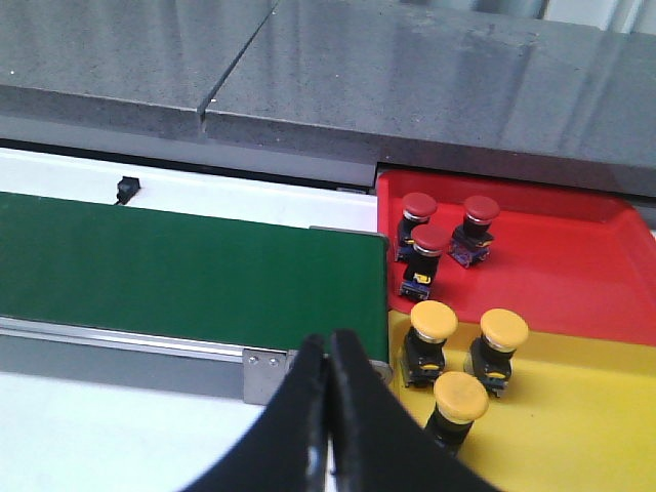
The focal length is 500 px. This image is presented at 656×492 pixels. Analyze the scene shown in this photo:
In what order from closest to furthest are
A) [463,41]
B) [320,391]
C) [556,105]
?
[320,391]
[556,105]
[463,41]

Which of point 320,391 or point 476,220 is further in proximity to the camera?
point 476,220

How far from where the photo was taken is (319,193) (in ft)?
2.194

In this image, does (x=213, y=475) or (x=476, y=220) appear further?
(x=476, y=220)

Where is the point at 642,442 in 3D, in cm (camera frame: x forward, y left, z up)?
(42.0, -26.2, -17.2)

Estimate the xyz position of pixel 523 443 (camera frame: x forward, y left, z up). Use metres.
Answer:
(0.411, -0.160, -0.169)

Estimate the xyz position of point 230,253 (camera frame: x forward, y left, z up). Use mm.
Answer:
(456, 86, -18)

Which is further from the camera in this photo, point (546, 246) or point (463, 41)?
point (463, 41)

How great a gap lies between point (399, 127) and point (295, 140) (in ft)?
0.422

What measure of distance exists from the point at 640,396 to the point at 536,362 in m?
0.090

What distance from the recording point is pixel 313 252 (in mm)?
468

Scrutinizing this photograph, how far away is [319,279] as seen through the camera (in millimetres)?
442

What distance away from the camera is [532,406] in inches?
17.26

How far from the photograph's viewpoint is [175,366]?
42.8 centimetres

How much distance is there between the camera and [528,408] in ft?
1.431

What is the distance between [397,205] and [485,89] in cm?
24.2

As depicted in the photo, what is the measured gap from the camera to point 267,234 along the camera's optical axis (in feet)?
1.581

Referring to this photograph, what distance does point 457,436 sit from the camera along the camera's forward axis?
14.46 inches

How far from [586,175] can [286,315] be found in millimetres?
424

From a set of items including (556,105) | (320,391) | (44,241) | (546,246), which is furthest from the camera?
(556,105)

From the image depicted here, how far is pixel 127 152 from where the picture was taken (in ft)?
2.212

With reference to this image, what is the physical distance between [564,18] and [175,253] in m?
1.027

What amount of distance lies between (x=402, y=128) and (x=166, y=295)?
35.7 cm
